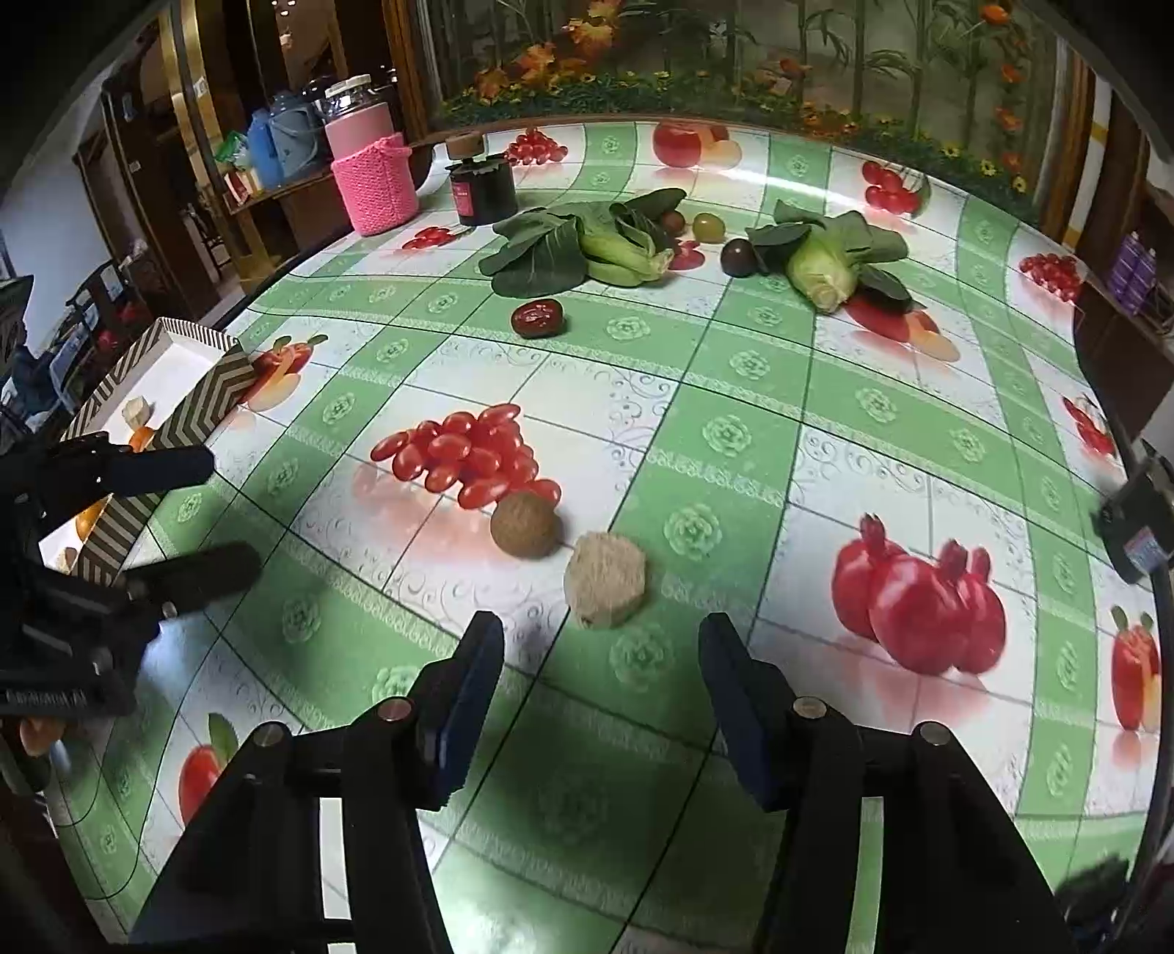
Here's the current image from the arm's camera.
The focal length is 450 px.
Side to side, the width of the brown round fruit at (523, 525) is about 24 mm.
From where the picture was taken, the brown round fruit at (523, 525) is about 144 mm away.
